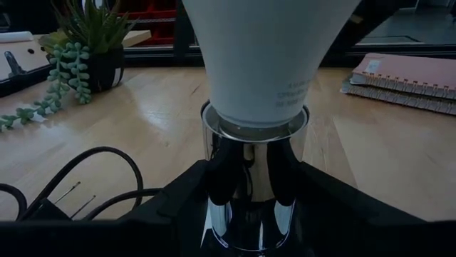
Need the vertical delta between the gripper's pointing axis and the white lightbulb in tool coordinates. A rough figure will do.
0.06 m up
